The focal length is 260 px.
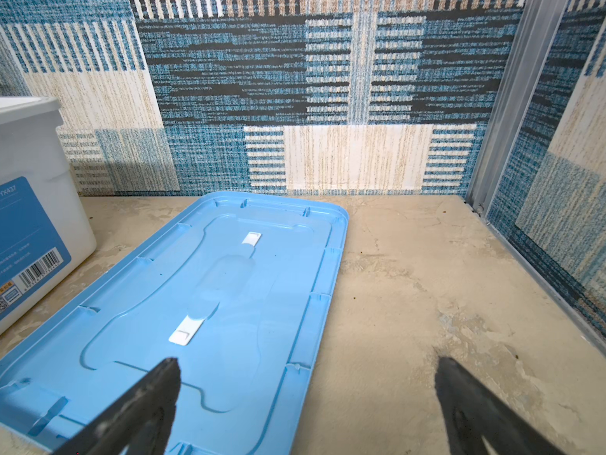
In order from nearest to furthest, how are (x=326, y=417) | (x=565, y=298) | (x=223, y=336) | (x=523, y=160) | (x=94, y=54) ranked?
1. (x=326, y=417)
2. (x=223, y=336)
3. (x=565, y=298)
4. (x=523, y=160)
5. (x=94, y=54)

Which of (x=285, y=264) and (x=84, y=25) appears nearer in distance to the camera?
(x=285, y=264)

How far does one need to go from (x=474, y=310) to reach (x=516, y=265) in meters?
0.104

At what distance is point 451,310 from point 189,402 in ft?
0.809

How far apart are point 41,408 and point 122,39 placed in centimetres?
45.1

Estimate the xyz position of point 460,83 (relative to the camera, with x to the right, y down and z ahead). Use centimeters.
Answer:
(24.6, -21.0, 40.3)

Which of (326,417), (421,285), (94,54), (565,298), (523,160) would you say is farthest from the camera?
(94,54)

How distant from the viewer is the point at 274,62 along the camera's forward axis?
40.9 centimetres

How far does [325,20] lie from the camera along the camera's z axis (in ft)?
1.237

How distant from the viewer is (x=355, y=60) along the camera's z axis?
40.0cm

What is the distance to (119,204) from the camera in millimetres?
460

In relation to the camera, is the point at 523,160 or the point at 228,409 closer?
the point at 228,409

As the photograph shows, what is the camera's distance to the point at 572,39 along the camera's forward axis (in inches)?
12.23

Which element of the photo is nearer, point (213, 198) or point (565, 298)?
point (565, 298)

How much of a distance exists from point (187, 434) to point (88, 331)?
14.6cm

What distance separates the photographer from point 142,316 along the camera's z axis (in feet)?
0.854

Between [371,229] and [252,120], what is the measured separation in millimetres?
265

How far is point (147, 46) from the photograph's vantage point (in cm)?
40.8

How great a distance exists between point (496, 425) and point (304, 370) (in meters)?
0.166

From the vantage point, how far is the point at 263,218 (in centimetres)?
39.8

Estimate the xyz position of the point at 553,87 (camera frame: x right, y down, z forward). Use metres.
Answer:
(0.330, -0.172, 0.337)

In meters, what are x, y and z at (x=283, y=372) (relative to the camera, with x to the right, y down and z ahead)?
(-0.015, 0.109, 0.212)

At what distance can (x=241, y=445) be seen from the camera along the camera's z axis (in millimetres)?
175
